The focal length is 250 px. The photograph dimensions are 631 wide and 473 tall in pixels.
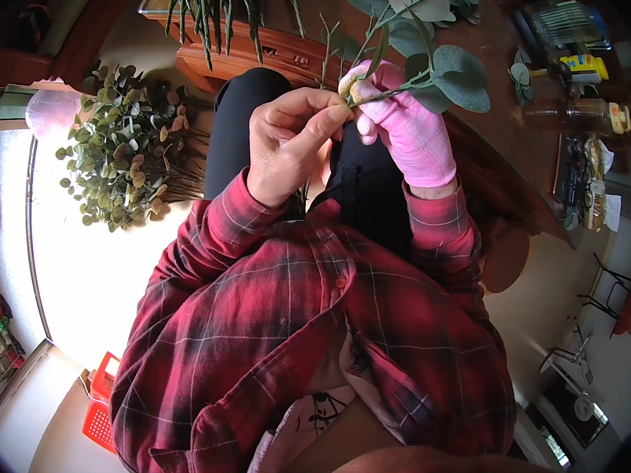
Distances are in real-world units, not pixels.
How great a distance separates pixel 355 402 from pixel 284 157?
7.50 inches

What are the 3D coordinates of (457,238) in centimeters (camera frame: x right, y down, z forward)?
(17.1, 0.2, 26.1)

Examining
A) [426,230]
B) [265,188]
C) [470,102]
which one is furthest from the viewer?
[426,230]

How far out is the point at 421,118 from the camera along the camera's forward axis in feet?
0.561

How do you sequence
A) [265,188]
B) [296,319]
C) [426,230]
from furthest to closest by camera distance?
[426,230]
[265,188]
[296,319]

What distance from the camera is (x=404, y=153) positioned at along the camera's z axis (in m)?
0.191

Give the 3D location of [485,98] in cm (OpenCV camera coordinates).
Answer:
(10.9, -8.8, 11.0)

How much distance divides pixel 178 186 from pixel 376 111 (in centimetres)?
75.8

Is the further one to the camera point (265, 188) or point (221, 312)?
point (265, 188)

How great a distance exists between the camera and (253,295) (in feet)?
0.607

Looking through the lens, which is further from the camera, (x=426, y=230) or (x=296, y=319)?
(x=426, y=230)

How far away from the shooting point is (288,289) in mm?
189

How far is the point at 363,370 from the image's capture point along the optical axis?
0.518ft

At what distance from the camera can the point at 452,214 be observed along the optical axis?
0.235m

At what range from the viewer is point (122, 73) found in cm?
47.9

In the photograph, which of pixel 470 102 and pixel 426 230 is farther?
pixel 426 230

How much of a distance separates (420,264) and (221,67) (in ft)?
1.809

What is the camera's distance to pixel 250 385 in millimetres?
116

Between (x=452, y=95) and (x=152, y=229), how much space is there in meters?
0.942

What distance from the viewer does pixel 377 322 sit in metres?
0.189

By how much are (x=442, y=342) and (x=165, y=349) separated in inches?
9.08

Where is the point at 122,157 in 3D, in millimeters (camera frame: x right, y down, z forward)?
(-561, -232, 525)

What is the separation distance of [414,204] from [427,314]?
12.2cm
